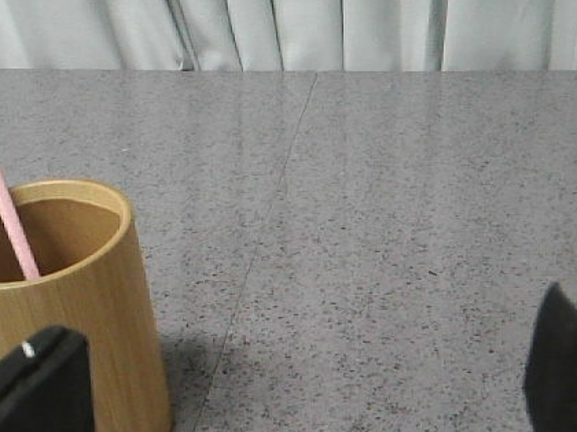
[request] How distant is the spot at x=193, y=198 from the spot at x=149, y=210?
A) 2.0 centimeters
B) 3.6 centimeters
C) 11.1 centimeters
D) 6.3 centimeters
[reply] B)
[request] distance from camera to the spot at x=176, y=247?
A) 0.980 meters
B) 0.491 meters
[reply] B)
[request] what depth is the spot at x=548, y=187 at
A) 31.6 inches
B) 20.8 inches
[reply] B)
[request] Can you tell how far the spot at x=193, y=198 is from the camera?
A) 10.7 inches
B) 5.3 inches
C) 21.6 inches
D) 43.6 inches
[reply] C)
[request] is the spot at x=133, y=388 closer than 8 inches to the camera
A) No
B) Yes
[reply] A)
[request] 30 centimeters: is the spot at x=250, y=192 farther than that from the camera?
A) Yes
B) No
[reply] A)
